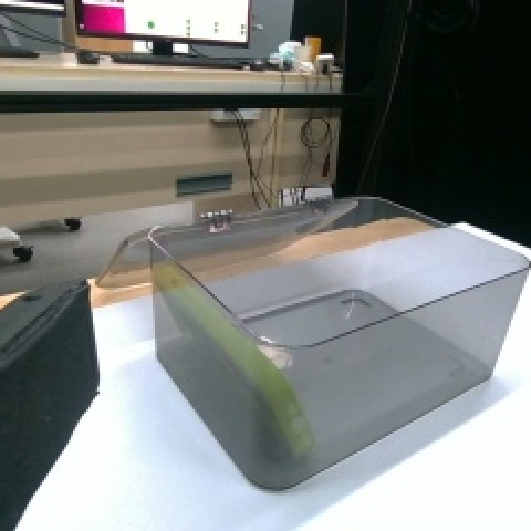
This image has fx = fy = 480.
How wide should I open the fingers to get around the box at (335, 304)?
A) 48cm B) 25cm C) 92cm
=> B
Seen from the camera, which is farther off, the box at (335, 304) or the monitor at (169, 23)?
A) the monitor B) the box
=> A
